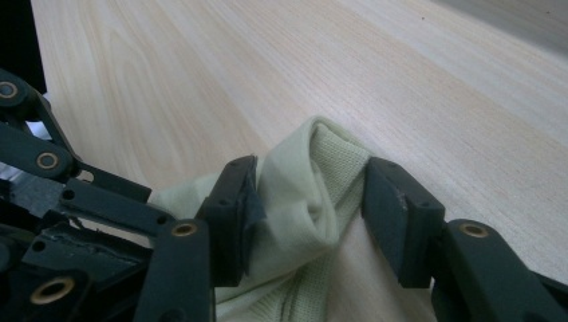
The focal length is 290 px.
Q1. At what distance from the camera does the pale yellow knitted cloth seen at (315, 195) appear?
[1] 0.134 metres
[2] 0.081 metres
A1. 2

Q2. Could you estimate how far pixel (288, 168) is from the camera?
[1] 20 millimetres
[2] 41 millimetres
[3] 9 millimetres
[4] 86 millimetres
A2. 4

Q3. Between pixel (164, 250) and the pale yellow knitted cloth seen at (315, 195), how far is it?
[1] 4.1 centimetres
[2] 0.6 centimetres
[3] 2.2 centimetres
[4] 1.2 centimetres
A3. 1

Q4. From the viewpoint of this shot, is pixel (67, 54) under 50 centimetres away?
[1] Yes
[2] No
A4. 1

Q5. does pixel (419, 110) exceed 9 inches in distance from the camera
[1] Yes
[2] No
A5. 2

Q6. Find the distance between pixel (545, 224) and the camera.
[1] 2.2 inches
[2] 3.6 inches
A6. 2

